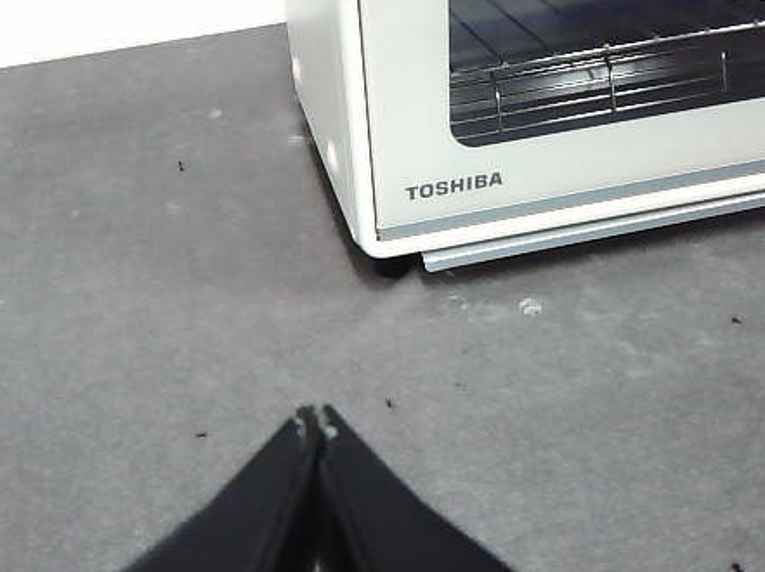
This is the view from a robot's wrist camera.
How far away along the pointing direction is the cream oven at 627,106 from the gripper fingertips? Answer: roughly 8.6 inches
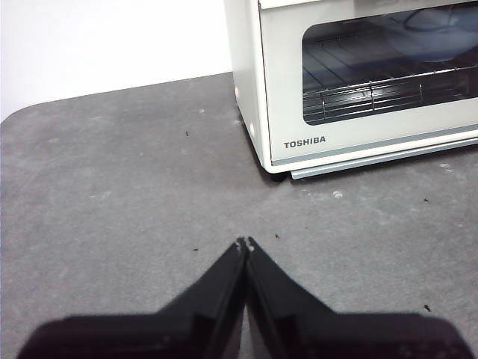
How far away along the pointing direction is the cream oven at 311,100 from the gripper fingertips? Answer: roughly 8.1 inches
